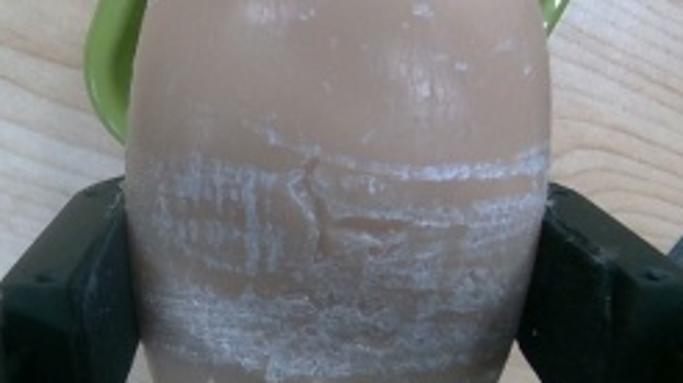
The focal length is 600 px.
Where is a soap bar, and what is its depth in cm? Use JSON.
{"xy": [337, 145], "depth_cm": 6.8}
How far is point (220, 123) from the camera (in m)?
0.07
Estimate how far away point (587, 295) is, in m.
0.07
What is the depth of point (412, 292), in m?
0.07
